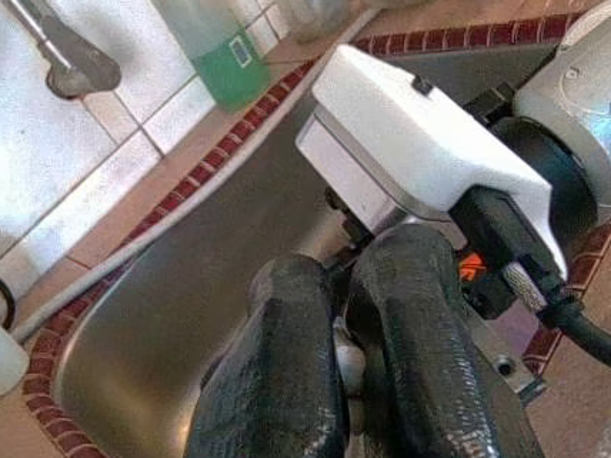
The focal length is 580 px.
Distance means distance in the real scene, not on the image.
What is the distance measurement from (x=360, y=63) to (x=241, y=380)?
89mm

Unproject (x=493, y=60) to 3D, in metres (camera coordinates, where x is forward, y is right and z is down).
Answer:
(0.457, 0.148, -0.133)

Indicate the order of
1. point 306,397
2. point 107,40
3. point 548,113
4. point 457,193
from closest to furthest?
point 306,397 → point 457,193 → point 548,113 → point 107,40

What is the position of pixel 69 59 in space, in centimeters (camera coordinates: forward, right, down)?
(42.5, -17.6, -12.6)

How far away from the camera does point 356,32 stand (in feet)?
1.801

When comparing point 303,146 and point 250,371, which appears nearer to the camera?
point 250,371

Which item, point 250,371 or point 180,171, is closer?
point 250,371

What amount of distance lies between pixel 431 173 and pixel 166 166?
44.6cm

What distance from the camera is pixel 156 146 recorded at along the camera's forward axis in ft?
1.799

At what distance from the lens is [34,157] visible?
0.474 m

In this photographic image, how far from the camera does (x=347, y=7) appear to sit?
58.8 centimetres

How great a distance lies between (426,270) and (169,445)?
1.239 ft

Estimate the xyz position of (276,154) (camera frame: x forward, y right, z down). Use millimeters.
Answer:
(520, -27, -67)

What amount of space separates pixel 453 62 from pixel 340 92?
1.243 ft

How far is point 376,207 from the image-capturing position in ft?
0.433

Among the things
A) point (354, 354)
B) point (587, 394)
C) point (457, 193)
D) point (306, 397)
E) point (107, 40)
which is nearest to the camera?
point (306, 397)

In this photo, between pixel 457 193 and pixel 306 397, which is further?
pixel 457 193

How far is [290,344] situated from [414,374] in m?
0.015

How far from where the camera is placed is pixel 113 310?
0.431 meters

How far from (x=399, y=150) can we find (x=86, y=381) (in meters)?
0.341

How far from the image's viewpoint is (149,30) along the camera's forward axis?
0.534m

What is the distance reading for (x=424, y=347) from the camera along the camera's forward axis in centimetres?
6.5

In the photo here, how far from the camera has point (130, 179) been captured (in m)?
0.533
